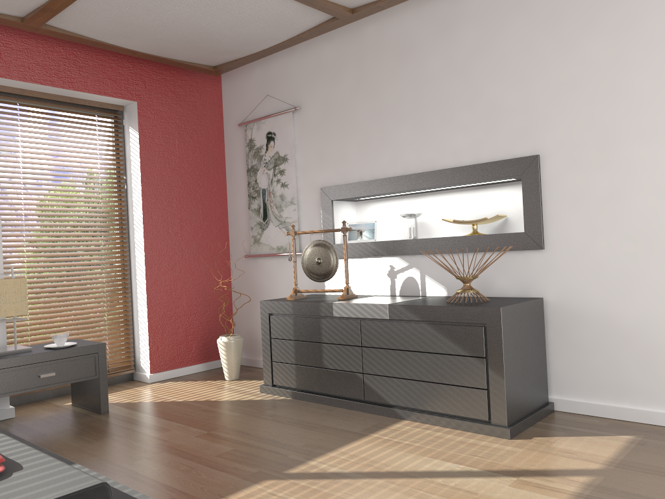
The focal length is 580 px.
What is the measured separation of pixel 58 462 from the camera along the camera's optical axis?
5.68 feet

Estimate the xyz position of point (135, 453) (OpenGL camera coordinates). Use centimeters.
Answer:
(-93, -96, -271)

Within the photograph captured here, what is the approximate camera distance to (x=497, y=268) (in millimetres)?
3285

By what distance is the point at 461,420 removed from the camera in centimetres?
281

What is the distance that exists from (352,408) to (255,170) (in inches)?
85.4

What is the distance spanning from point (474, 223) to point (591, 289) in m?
0.77

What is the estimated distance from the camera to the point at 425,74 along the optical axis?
3.56m

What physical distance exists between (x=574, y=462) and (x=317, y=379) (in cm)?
157

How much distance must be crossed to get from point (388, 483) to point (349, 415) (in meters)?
0.96

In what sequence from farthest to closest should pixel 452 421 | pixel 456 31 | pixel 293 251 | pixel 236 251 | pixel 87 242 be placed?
pixel 236 251, pixel 87 242, pixel 293 251, pixel 456 31, pixel 452 421

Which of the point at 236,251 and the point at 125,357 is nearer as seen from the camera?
the point at 125,357

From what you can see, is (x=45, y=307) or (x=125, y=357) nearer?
(x=45, y=307)

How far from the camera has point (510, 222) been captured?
349cm

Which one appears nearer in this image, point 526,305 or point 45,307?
point 526,305

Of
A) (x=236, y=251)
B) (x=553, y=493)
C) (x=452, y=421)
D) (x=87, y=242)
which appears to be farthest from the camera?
(x=236, y=251)

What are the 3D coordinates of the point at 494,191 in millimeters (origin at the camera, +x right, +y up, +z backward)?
(998, 354, -3548)

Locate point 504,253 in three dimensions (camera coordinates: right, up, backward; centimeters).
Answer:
(89, -2, -300)

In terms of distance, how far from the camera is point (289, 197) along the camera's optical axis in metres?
4.38

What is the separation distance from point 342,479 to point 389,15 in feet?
9.34

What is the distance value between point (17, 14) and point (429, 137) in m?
2.55

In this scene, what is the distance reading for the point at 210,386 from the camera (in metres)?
4.07

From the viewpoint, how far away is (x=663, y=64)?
2700 millimetres

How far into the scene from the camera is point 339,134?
4.04 m
